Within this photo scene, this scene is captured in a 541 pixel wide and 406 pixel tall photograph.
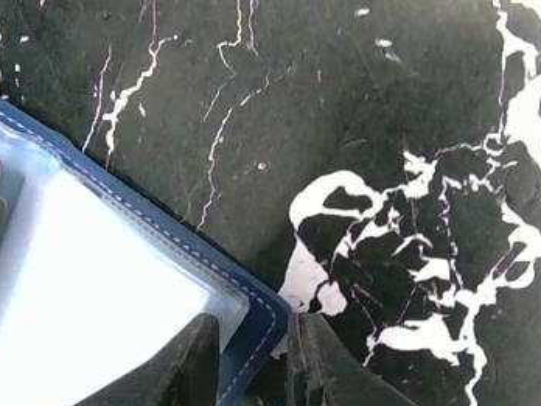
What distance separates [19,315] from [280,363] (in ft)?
0.25

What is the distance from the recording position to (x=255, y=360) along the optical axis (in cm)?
15.6

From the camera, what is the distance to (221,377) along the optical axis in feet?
0.52

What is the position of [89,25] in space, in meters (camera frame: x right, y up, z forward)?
(-0.044, 0.042, 0.152)

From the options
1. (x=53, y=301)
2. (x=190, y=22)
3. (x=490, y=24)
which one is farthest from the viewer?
(x=53, y=301)

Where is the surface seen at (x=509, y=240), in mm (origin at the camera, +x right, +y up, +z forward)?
(51, -8, 130)

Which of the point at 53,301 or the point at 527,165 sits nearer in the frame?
the point at 527,165

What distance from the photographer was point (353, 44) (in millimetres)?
132

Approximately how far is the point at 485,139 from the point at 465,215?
0.055ft

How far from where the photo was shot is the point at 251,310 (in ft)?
0.50

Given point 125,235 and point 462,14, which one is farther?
point 125,235

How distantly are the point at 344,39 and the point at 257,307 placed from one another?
0.07 m

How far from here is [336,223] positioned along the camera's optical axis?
142 mm

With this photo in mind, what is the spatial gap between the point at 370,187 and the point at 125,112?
0.06 meters

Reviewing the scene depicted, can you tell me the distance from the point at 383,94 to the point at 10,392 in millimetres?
136

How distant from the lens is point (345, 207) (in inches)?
5.52

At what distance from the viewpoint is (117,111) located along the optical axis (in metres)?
0.15

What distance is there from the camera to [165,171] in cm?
15.4

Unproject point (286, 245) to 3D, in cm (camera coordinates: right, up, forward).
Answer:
(0.4, -1.0, 14.7)

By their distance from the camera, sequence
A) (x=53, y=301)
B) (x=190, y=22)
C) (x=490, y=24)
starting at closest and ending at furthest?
(x=490, y=24)
(x=190, y=22)
(x=53, y=301)

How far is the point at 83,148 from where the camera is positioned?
160 mm

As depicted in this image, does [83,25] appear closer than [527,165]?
No
